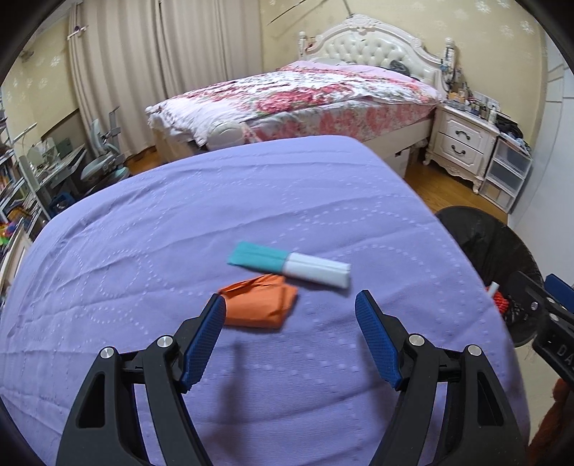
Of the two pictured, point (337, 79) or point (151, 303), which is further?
point (337, 79)

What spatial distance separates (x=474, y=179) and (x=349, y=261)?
71.26 inches

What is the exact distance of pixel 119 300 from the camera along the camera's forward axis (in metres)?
0.15

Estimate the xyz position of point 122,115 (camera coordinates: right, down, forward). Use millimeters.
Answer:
(-1950, -1456, 1675)

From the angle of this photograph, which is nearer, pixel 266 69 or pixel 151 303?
pixel 151 303

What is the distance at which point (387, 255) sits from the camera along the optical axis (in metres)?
0.17

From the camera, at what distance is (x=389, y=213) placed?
19.9 cm

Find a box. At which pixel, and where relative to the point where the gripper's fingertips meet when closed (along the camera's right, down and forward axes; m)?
[291,265], offset (0.001, -0.017, 0.026)

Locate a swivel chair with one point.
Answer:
(104, 169)

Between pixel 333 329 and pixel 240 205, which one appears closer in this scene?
pixel 333 329

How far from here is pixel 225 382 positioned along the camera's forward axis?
4.33 inches

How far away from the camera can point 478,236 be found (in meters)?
0.30

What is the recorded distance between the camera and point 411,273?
151mm

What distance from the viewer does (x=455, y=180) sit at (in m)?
1.38

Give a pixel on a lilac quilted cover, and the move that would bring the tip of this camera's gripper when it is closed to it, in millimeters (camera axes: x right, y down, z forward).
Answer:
(215, 222), offset (-73, -53, 79)

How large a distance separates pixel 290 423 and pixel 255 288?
8.8 cm

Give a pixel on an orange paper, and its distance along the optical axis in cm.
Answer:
(260, 305), 13.0 cm

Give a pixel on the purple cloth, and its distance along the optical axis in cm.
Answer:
[144,251], 19.0 cm

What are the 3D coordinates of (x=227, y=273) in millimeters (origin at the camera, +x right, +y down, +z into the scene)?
(-49, 26, 167)

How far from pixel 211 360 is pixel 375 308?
0.10 m

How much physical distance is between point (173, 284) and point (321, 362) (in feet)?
0.43

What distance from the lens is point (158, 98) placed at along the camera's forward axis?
1854mm
